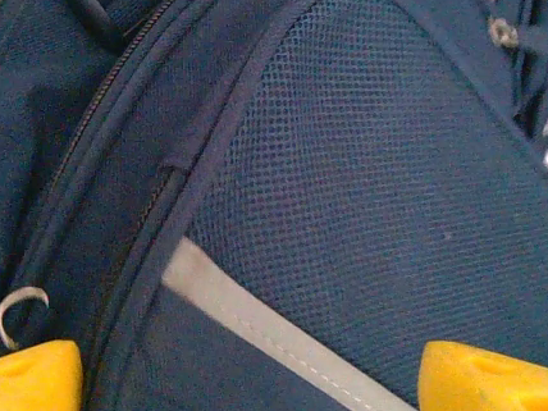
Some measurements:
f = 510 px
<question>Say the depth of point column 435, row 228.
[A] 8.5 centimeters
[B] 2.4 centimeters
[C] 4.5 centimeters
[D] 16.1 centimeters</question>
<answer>[D] 16.1 centimeters</answer>
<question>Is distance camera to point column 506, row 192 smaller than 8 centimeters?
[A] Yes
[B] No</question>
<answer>[B] No</answer>
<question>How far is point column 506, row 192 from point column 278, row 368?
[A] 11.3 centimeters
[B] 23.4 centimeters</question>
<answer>[A] 11.3 centimeters</answer>
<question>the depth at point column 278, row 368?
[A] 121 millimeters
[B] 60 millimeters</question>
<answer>[A] 121 millimeters</answer>
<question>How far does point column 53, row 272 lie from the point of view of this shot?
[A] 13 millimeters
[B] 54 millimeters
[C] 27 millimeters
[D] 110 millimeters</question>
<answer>[D] 110 millimeters</answer>
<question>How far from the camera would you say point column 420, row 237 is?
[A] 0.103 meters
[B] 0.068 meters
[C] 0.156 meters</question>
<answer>[C] 0.156 meters</answer>
